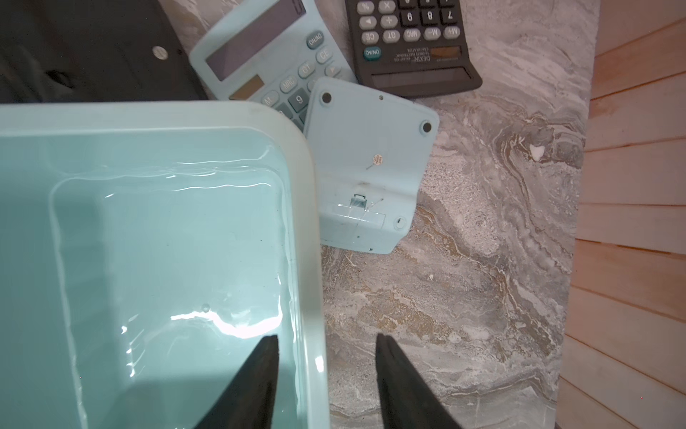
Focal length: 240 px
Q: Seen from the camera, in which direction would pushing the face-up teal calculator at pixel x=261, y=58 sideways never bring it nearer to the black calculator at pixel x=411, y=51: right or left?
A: Left
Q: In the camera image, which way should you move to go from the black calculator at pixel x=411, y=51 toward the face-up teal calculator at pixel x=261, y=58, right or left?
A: Left
